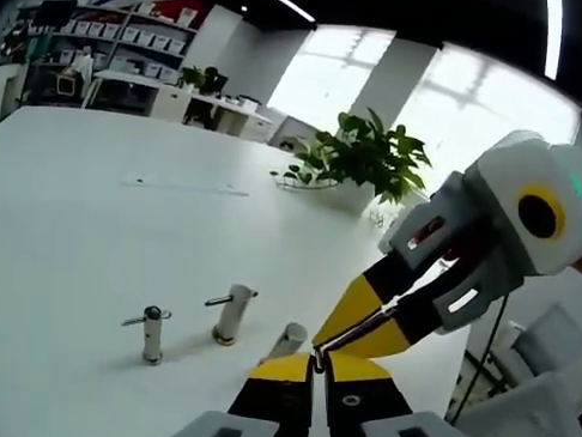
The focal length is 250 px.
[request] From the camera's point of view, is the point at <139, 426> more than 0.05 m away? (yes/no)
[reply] Yes.
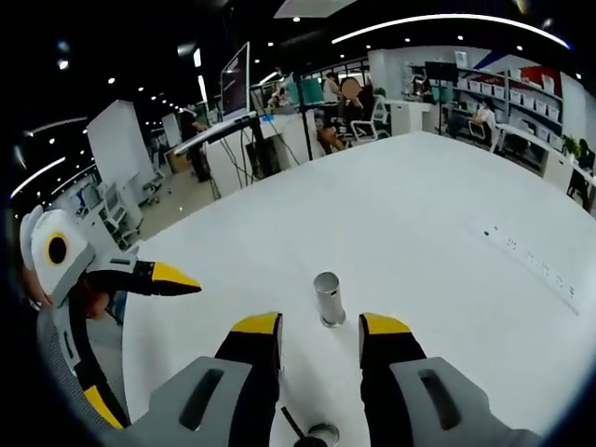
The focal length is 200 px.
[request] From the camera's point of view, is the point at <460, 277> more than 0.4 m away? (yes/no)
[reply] No.
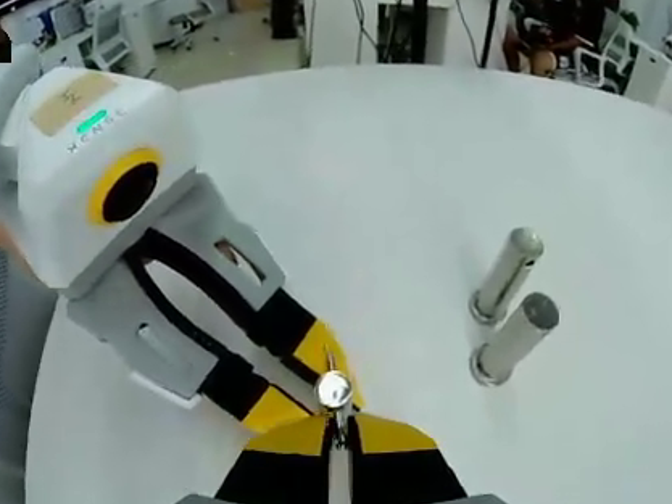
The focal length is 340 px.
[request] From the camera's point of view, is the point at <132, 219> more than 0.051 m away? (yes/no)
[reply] Yes.
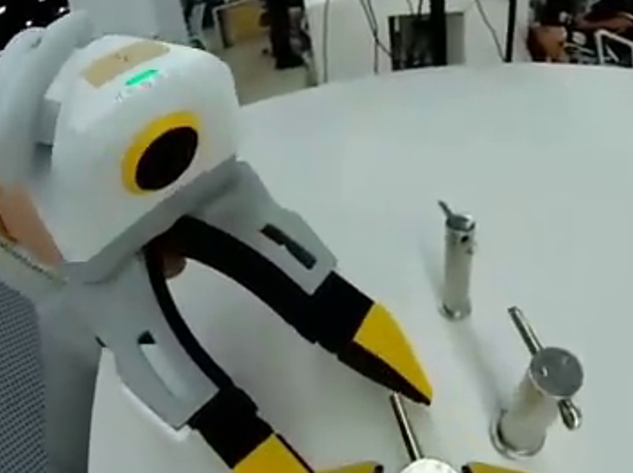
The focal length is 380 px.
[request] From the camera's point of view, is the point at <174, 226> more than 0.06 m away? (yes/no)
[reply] Yes.
